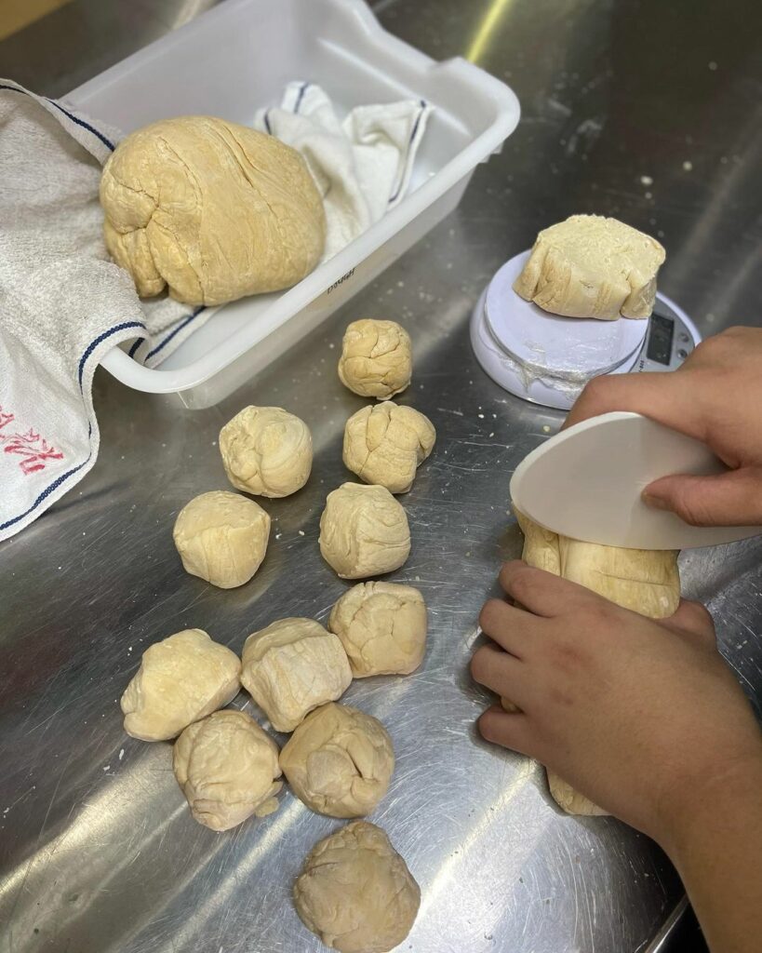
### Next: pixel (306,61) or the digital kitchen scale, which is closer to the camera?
digital kitchen scale

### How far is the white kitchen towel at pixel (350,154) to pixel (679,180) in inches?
13.0

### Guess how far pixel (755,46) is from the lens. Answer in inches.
44.9

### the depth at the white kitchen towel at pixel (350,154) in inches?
37.4

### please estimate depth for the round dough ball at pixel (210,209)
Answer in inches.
31.7

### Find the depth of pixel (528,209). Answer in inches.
40.4

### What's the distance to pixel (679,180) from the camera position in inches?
41.5

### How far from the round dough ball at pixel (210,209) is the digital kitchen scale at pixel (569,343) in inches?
11.5

